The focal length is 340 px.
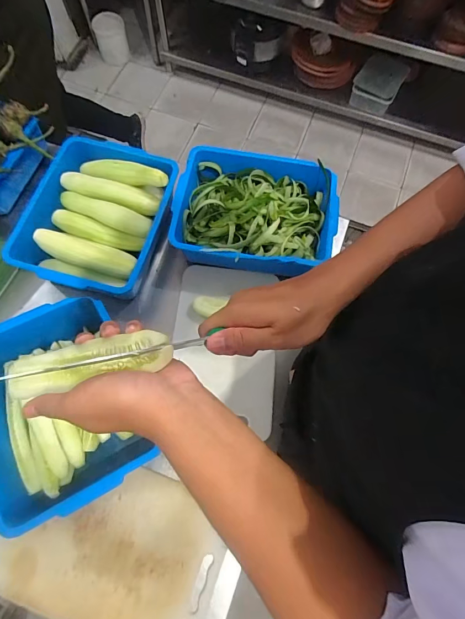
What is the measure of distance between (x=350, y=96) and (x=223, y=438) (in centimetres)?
219.5

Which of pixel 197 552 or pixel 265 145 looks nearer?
pixel 197 552

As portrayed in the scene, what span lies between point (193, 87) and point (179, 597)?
7.508ft

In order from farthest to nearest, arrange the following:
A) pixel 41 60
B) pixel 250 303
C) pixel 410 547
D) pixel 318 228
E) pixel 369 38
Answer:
pixel 369 38
pixel 41 60
pixel 318 228
pixel 250 303
pixel 410 547

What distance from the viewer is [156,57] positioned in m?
2.084

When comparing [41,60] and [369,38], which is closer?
[41,60]

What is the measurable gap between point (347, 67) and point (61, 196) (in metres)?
1.888

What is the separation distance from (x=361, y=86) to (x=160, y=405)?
222.9cm

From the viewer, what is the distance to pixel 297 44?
1.791 m

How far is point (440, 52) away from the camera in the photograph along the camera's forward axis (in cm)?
157.6

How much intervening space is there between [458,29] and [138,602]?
225.7cm

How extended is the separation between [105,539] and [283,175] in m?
0.723

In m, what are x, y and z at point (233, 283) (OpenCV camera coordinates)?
(0.003, -0.053, 0.709)

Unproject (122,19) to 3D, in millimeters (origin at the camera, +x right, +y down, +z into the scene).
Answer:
(-639, -1685, 1987)

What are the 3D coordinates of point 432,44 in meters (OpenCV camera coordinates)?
(0.897, -1.186, 1.536)

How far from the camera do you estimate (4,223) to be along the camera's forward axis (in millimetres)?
748

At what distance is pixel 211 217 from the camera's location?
0.683 m

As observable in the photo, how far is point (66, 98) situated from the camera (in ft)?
4.361

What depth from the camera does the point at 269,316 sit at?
0.327 m

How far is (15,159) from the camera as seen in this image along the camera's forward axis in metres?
0.650

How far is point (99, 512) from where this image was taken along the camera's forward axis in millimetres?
544

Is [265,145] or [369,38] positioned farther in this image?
[265,145]

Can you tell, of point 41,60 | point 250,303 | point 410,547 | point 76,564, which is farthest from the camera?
point 41,60
